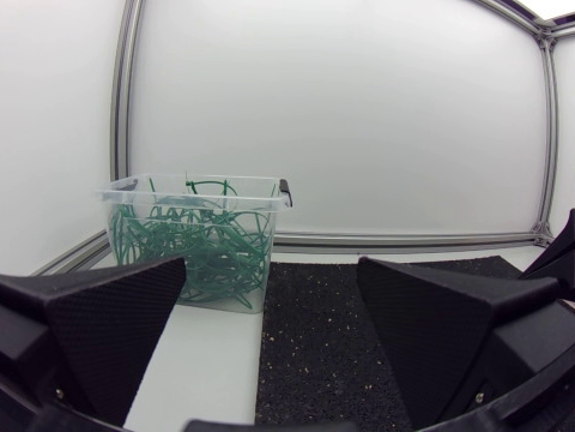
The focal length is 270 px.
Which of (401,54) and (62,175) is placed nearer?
(62,175)

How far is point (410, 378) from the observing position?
0.071m

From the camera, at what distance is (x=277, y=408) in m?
0.208

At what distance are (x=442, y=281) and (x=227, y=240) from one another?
29.3cm

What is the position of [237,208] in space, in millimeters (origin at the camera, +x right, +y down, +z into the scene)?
(-57, -9, 311)

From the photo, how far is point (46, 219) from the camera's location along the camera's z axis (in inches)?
13.25

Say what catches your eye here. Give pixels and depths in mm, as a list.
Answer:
- white table (198, 367): 259 mm

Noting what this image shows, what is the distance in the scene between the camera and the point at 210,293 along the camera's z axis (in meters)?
0.364

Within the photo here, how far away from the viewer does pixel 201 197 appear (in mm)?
305

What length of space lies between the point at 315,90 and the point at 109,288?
59.8 cm

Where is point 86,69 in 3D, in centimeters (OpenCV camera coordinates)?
(-40.6, -29.2, 38.0)

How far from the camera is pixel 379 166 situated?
24.34 inches

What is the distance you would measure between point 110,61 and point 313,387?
717mm

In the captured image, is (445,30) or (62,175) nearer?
(62,175)

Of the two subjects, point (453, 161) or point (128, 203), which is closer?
point (128, 203)

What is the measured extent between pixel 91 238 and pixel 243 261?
0.382 metres

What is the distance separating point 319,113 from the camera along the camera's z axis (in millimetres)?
580

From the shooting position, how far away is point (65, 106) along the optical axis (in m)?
0.347
